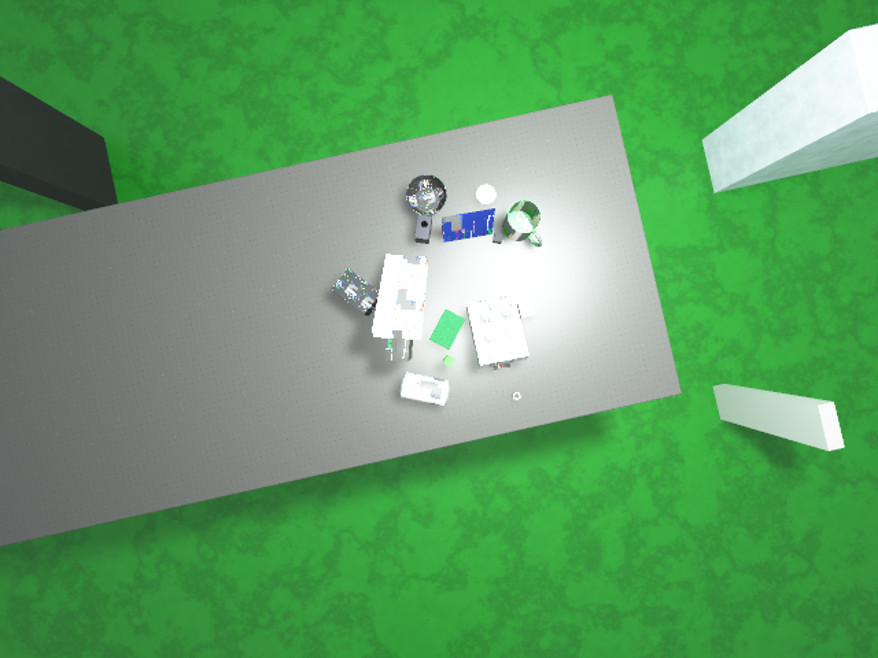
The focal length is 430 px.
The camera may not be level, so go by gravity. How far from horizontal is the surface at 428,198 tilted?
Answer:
Roughly 0°
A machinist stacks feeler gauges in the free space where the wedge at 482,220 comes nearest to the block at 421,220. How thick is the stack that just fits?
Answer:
Roughly 0.03 meters
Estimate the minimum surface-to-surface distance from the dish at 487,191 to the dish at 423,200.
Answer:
Roughly 0.08 meters
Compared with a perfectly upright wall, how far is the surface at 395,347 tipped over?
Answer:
Roughly 90°
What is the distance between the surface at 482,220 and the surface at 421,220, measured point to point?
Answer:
Roughly 0.15 meters
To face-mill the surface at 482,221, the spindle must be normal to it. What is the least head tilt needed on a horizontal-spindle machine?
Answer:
Roughly 18°
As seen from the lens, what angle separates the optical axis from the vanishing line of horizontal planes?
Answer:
Roughly 89°
